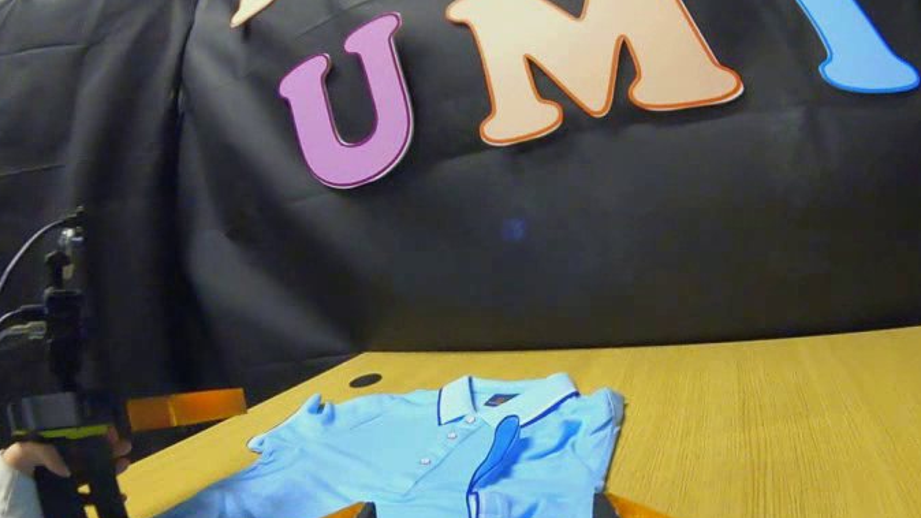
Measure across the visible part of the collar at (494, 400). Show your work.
True size ~ 15.2 cm
Opposite edges: (438, 402), (567, 398)
Size in pixels = sqrt((567 - 438)**2 + (402 - 398)**2) = 129 px
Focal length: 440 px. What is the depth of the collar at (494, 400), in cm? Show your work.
Depth = focal length * true size / size in pixels = 440 * 15.2 / 129 = 51.8 cm
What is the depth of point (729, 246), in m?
0.499
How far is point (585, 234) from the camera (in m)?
0.578
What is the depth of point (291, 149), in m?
0.703
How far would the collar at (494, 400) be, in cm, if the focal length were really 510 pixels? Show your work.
Depth = focal length * true size / size in pixels = 510 * 15.2 / 129 = 60.1 cm
